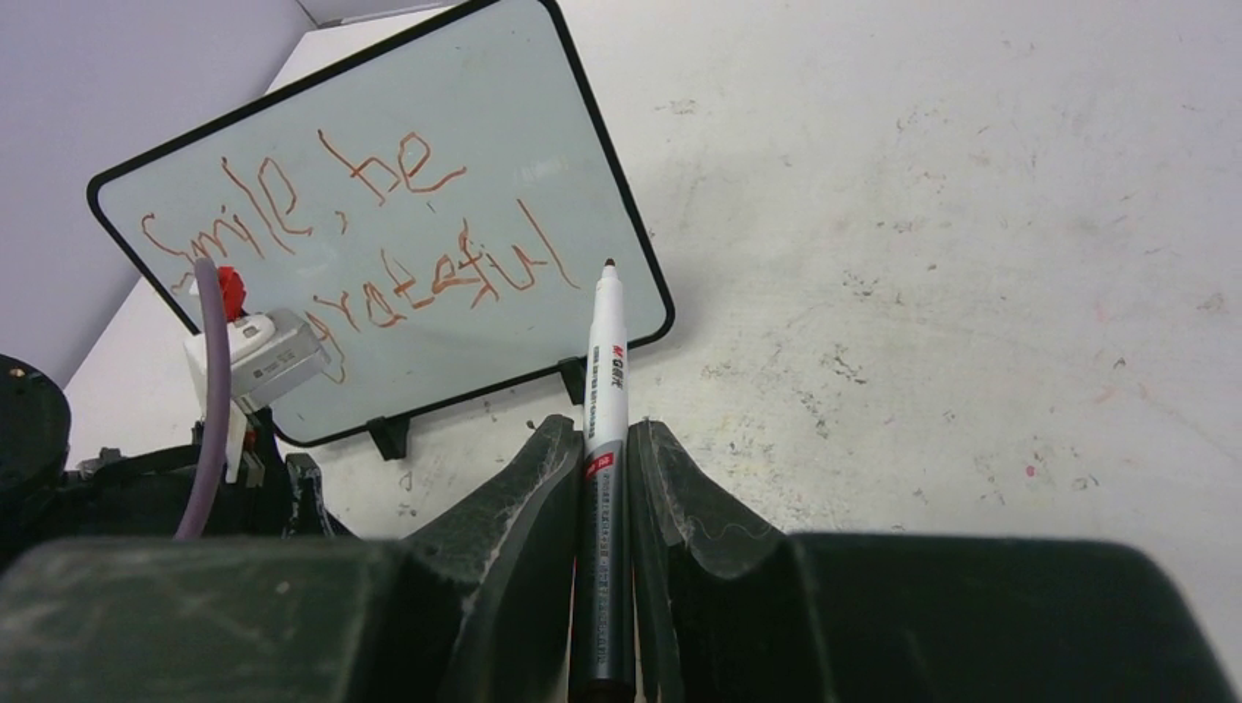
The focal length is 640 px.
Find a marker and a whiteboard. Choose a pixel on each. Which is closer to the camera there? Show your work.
Marker: pixel (601, 648), depth ≈ 9.2 cm
Whiteboard: pixel (407, 198), depth ≈ 35.7 cm
Compare the depths: 9.2 < 35.7
Answer: marker
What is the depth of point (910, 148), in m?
0.43
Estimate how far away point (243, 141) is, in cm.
34.3
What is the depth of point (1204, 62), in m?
0.39
